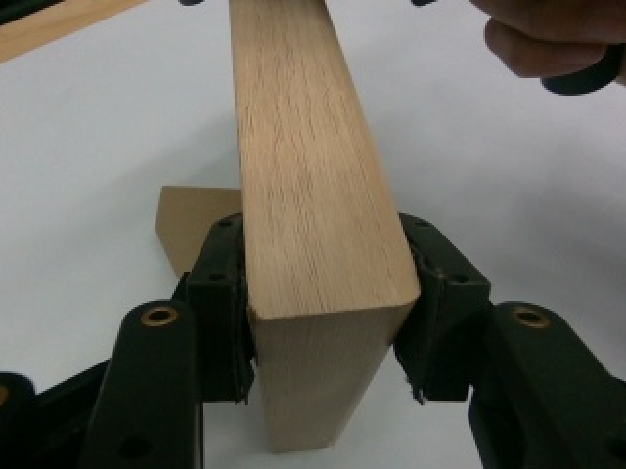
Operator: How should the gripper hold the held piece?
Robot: Firmly, by its two opposite sides.
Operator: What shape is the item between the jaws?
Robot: It is a long rectangular block.
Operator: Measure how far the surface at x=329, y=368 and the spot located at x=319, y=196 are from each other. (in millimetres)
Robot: 36 mm
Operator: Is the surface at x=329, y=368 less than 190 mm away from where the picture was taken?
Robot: Yes
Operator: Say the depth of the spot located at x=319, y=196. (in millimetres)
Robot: 72 mm
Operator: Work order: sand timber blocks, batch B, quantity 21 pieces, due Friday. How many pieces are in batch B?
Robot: 21 pieces
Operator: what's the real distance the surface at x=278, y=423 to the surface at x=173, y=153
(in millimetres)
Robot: 184 mm
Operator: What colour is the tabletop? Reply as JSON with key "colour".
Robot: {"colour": "white"}
